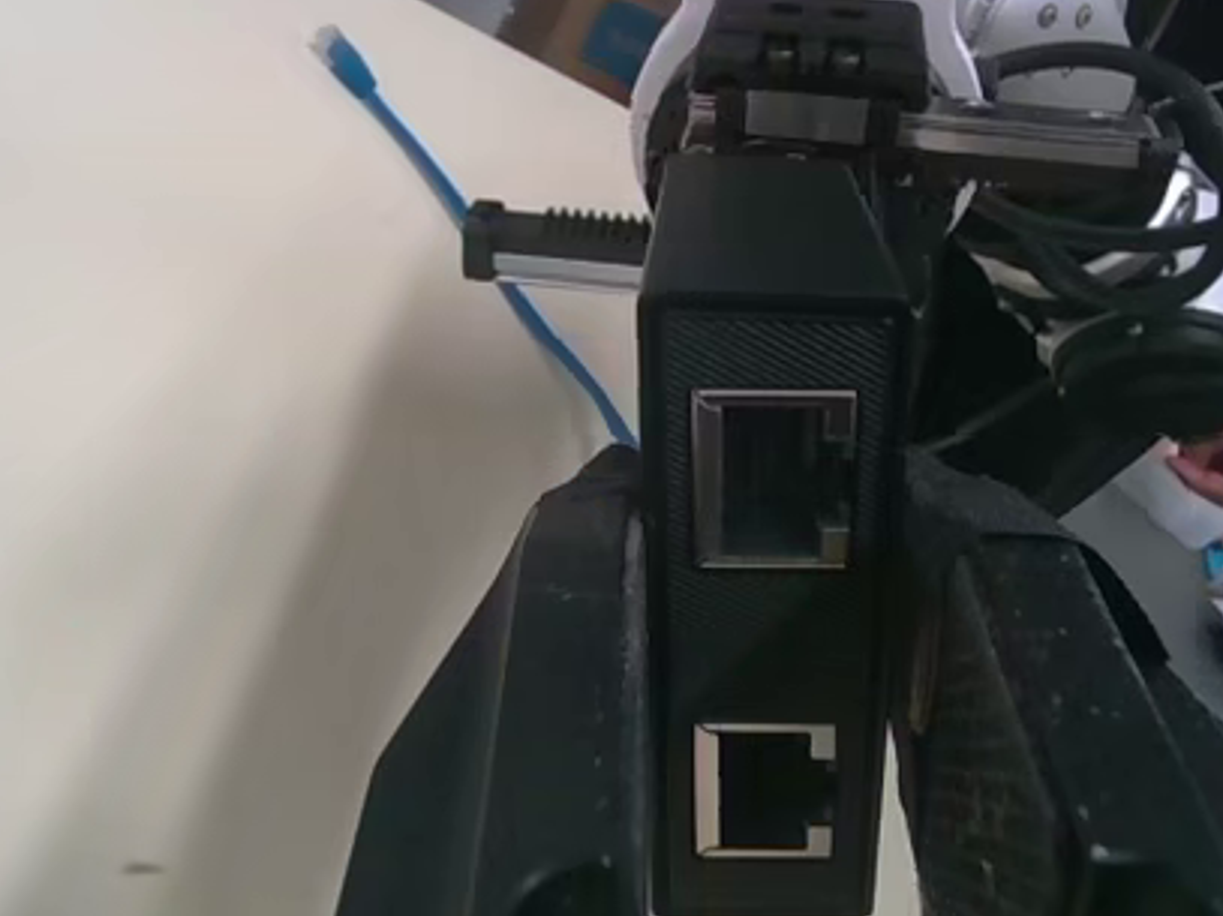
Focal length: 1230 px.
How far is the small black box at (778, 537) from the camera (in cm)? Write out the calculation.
Real span ~ 1.7 cm
Edge pixels: (647, 537), (890, 537)
Span in pixels = 890 - 647 = 243 px
Distance from the camera = focal length * real span / span in pixels = 1230 * 1.7 / 243 = 8.6 cm
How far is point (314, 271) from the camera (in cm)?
38.2
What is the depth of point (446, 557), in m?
0.310
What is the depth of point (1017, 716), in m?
0.064
